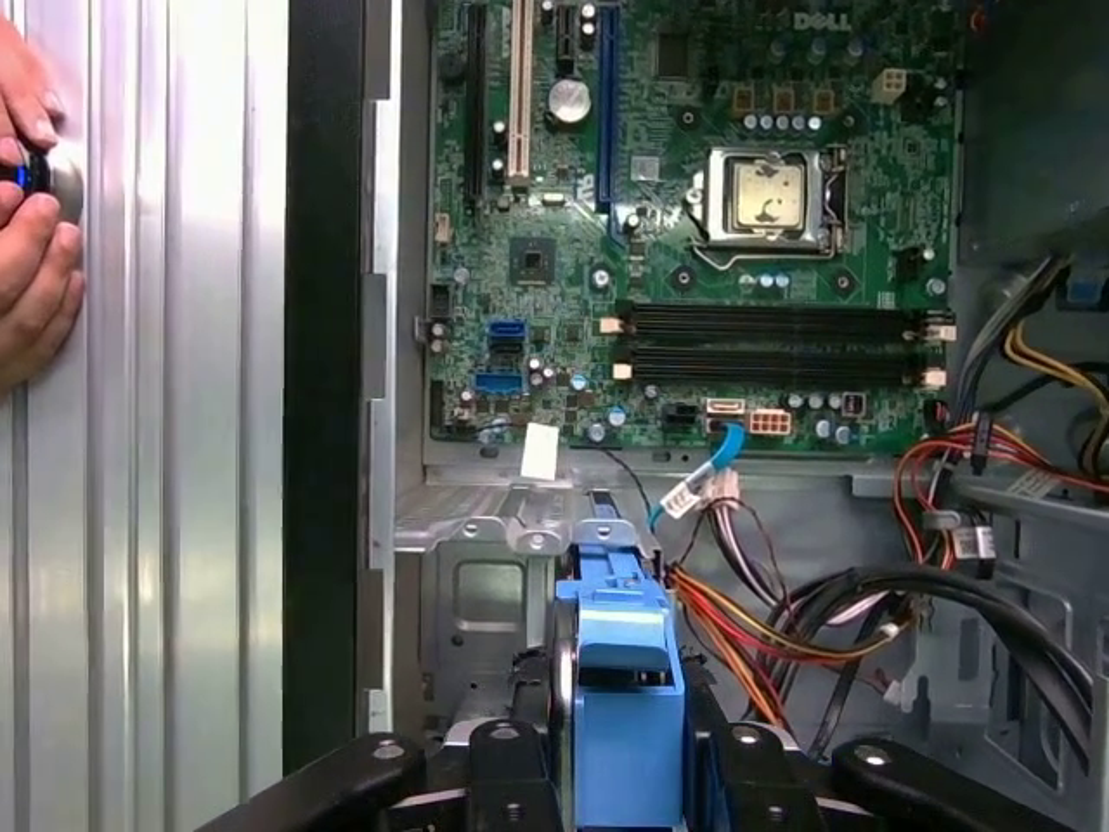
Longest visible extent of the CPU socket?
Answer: The estimate for the length of the CPU socket is 0.075 m.
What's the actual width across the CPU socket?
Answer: The CPU socket is approximately 0.049 m in width.
